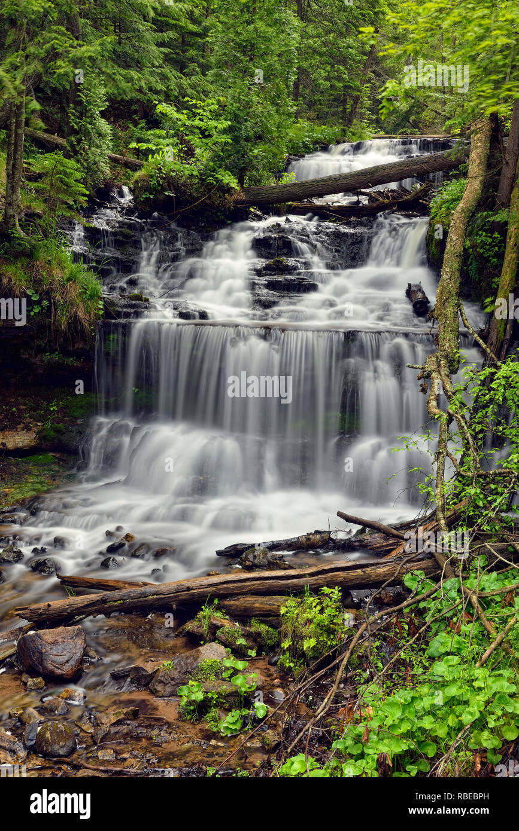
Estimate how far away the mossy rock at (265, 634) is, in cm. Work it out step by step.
Endpoints: (254, 617), (273, 647)
True size ≈ 30.7 cm
Apparent size = √((273 − 254)² + (647 − 617)²) = 36 px
Focal length ≈ 520 px
Depth = focal length × true size ÷ apparent size = 520 × 30.7 ÷ 36 = 443.4 cm
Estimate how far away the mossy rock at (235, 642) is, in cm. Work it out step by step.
Endpoints: (217, 631), (257, 647)
True size ≈ 38.1 cm
Apparent size = √((257 − 217)² + (647 − 631)²) = 43 px
Depth = focal length × true size ÷ apparent size = 520 × 38.1 ÷ 43 = 460.7 cm
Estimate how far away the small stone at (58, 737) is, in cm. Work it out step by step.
Endpoints: (35, 741), (76, 741)
True size ≈ 26.9 cm
Apparent size = 76 − 35 = 41 px
Depth = focal length × true size ÷ apparent size = 520 × 26.9 ÷ 41 = 341.2 cm
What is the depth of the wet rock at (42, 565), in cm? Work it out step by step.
Endpoints: (29, 566), (59, 566)
True size ≈ 35.8 cm
Apparent size = 59 − 29 = 30 px
Depth = focal length × true size ÷ apparent size = 520 × 35.8 ÷ 30 = 620.5 cm
